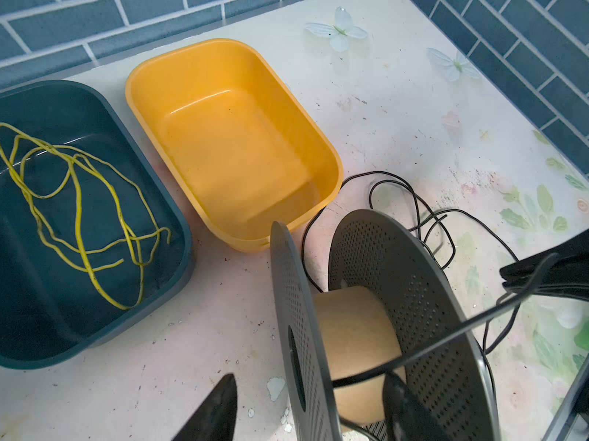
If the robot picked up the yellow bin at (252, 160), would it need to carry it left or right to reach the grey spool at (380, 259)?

right

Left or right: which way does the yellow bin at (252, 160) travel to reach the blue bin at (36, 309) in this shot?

left

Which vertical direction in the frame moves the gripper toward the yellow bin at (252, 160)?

up

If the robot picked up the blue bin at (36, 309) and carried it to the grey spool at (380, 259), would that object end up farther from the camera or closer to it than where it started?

closer

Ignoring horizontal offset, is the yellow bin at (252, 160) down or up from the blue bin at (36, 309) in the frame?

up

